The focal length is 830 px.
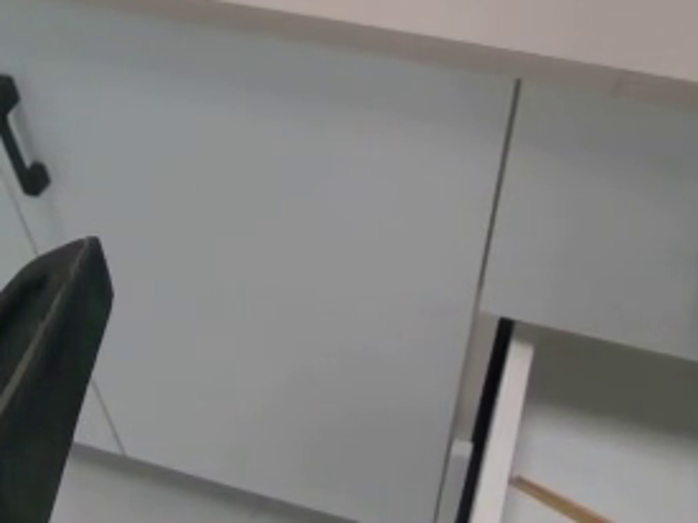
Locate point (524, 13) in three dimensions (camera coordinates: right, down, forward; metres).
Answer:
(0.087, -0.123, 0.413)

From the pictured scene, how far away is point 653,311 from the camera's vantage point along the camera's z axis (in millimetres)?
516

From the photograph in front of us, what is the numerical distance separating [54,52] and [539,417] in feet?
1.619

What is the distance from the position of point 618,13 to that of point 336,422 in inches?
16.90

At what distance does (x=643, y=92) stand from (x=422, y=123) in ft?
0.393

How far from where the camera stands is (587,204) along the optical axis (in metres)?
0.468

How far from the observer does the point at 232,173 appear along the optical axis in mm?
536

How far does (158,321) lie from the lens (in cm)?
68.5

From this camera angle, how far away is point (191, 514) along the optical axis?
3.244ft

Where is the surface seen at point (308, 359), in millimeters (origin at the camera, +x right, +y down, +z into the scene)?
(-32, 79, 662)

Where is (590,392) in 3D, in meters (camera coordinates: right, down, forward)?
(0.221, 0.120, 0.747)

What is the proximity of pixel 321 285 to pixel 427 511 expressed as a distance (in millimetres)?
322

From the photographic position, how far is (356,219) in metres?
0.533

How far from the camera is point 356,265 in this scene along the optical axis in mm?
564

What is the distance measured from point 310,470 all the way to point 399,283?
31.1 centimetres

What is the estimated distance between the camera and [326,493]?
827 millimetres

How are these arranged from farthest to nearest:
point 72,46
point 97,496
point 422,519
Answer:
point 97,496, point 422,519, point 72,46

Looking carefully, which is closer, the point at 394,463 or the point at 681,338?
the point at 681,338

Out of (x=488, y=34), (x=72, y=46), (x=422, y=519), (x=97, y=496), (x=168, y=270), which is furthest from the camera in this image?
(x=97, y=496)

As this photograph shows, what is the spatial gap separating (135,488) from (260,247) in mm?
555

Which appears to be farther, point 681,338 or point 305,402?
point 305,402

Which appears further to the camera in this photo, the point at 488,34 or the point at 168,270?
the point at 168,270

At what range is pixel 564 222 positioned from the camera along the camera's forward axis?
0.483 meters
